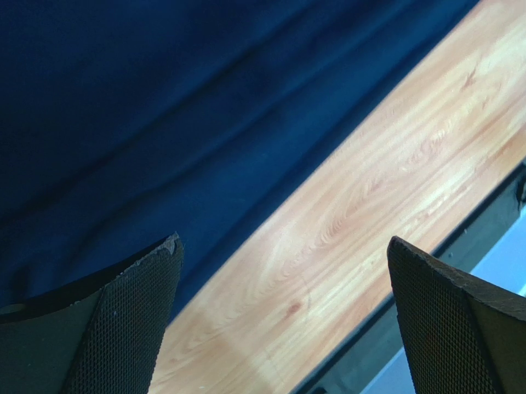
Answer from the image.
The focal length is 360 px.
range to the navy cloth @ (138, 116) from gripper tips (millimetres):
89
